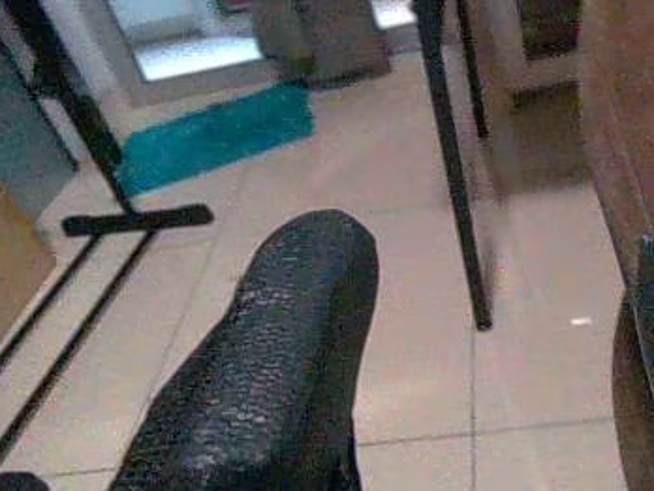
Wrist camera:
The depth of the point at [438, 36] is 88.8 centimetres.
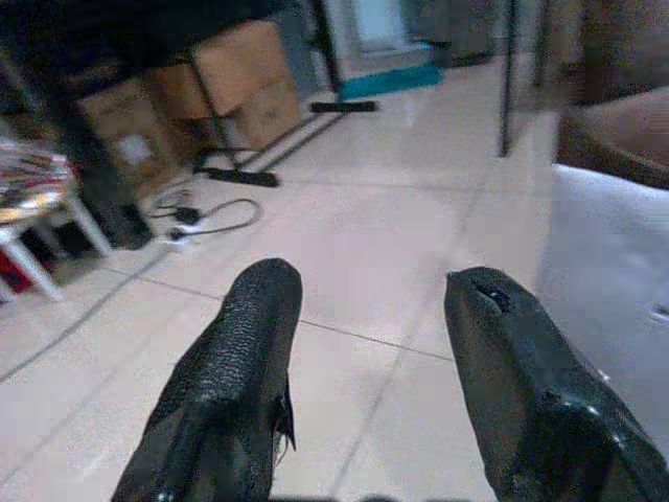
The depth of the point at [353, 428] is 69.0 centimetres.
